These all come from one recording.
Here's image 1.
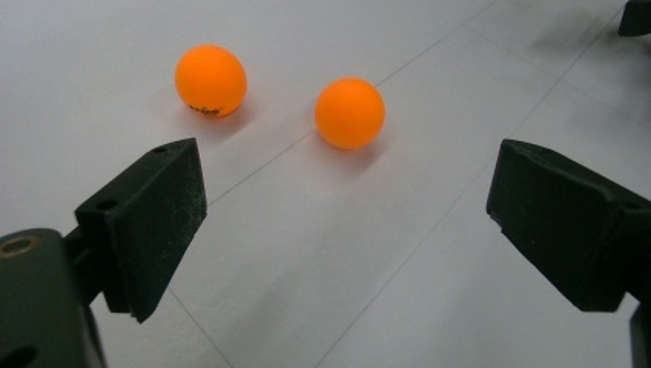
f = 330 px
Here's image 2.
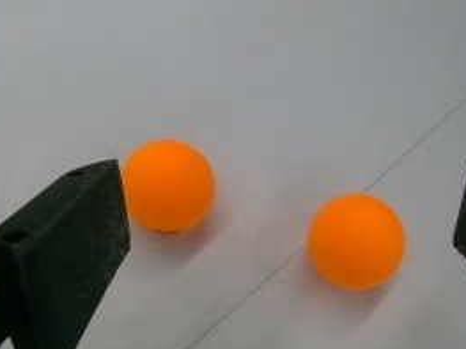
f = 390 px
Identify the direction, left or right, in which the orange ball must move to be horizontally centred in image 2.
left
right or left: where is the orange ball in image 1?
left
